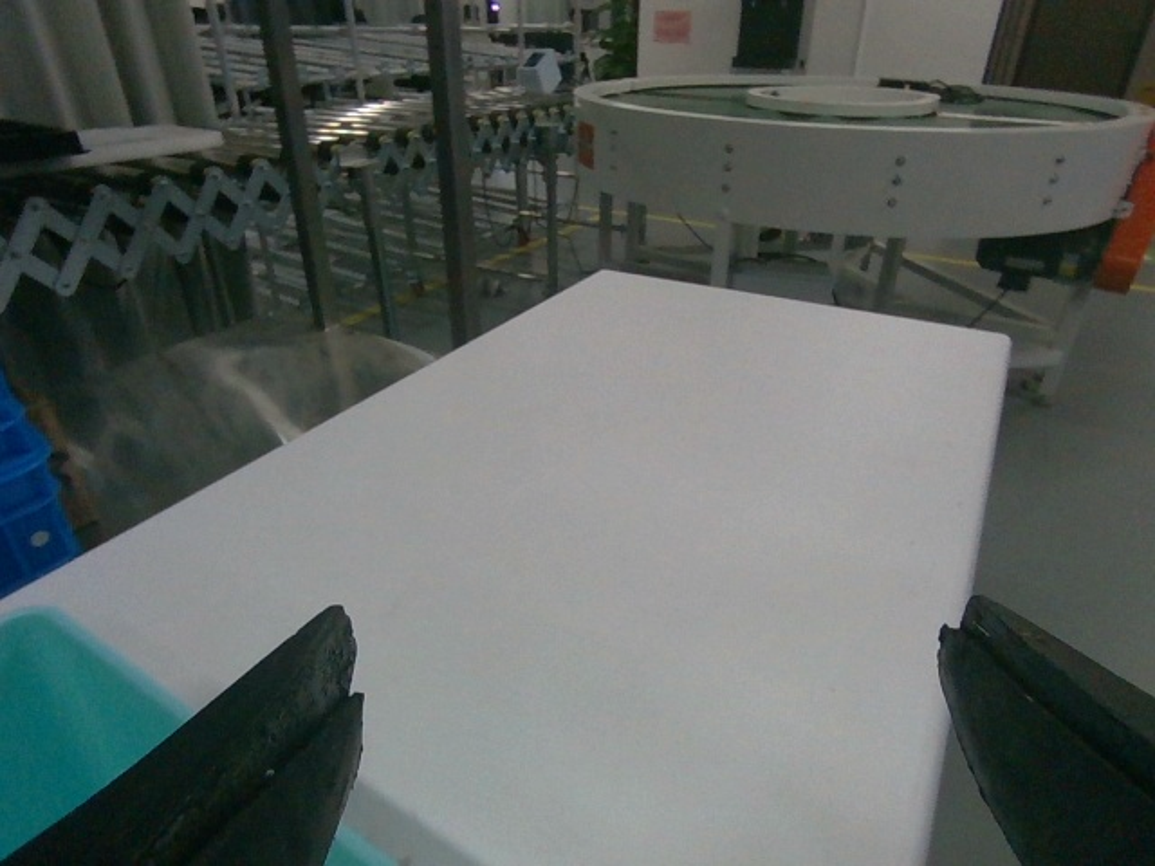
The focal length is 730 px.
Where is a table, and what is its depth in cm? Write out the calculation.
Location: (686, 524)
Opposite edges: (65, 568), (973, 568)
Size in pixels = 973 - 65 = 908 px
Real size ≈ 55.6 cm
Depth = focal length × real size / size in pixels = 730 × 55.6 / 908 = 44.7 cm
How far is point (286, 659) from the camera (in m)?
0.086
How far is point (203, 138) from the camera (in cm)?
163.4
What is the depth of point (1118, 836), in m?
0.076
